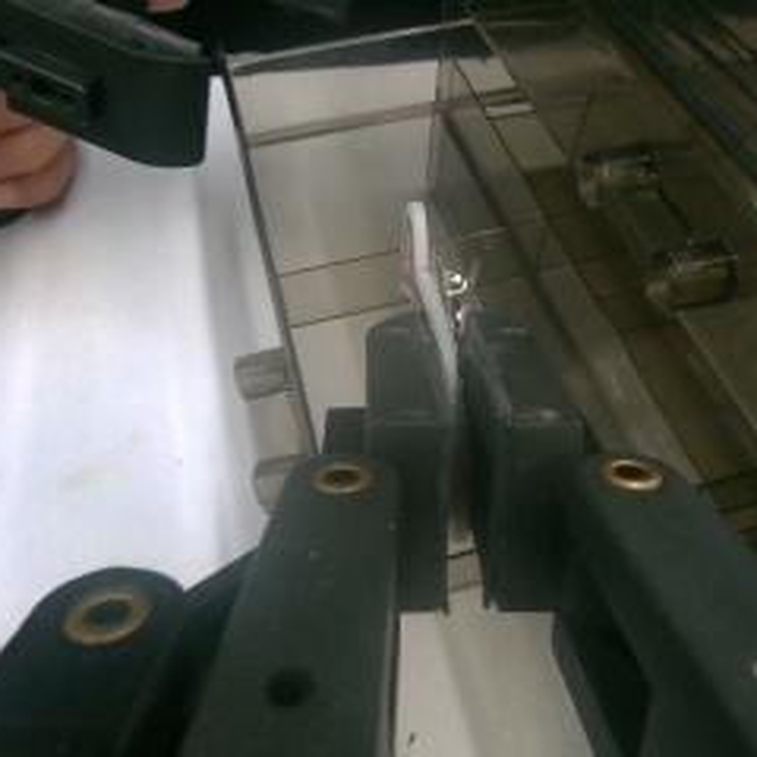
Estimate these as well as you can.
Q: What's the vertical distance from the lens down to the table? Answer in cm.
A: About 16.3 cm
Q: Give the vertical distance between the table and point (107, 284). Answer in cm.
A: About 0.0 cm
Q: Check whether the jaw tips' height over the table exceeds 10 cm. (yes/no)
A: No
